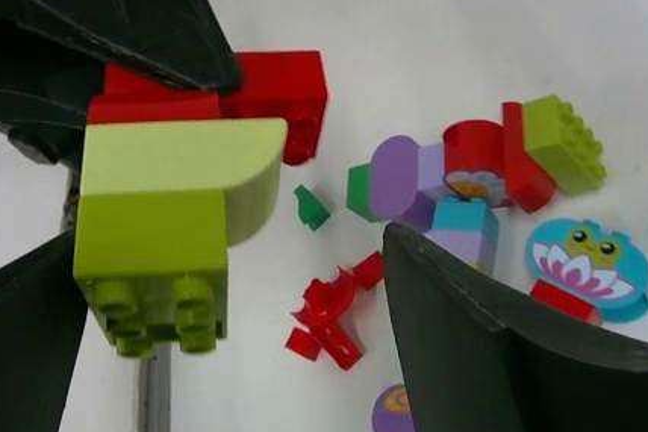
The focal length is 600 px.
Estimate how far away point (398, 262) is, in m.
0.13
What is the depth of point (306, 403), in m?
0.41
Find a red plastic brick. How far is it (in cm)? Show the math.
Position in the image: (530, 187)
Endpoints: (504, 126), (539, 208)
Size in the image = sqrt((539 - 504)^2 + (208 - 126)^2) = 89 px
Real size: about 5.3 cm
Distance from the camera = focal length * real size / size in the image = 600 * 5.3 / 89 = 35.7 cm
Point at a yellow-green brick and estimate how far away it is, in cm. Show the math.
Position in the image: (563, 144)
Endpoints: (538, 163), (586, 126)
Size in the image = sqrt((586 - 538)^2 + (163 - 126)^2) = 61 px
Real size: about 3.4 cm
Distance from the camera = focal length * real size / size in the image = 600 * 3.4 / 61 = 33.4 cm
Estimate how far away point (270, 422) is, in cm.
41.4
